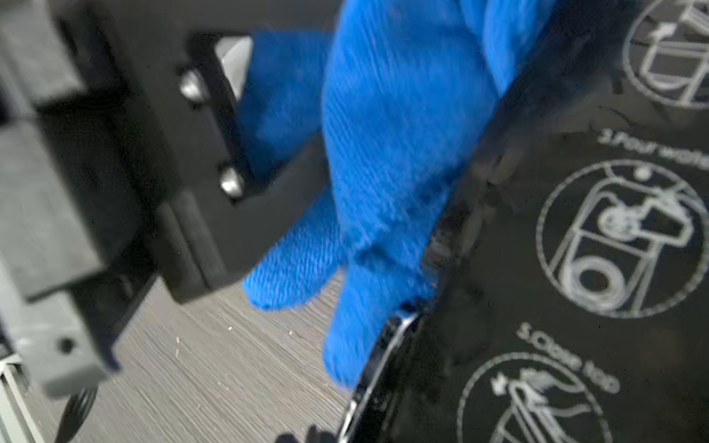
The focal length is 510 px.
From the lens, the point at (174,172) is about 10.1 centimetres away.
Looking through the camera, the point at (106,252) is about 8.2 centimetres away.
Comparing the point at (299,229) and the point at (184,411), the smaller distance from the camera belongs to the point at (299,229).
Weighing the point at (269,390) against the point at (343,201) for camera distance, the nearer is the point at (343,201).
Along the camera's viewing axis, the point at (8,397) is 63.0 centimetres out.
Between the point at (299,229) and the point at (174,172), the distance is 3.3 centimetres.
